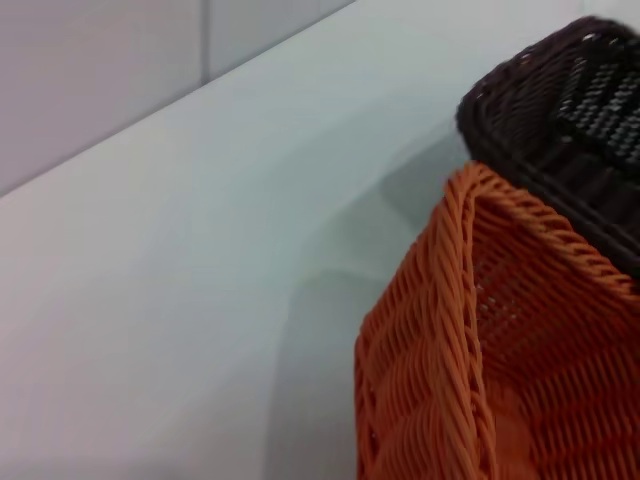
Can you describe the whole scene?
An orange woven basket sits at the lower right, partly cut off by the edge of the photo, with a dark brown woven basket behind it. The rest of the white surface is bare apart from soft shadows. A pale, panelled upright surface runs along the upper left.
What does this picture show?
It shows an orange woven basket and a dark brown woven basket on a plain white surface.
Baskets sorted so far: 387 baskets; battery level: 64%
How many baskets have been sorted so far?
So far, 387 baskets have been sorted.
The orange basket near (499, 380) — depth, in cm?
Looks like 39.9 cm.
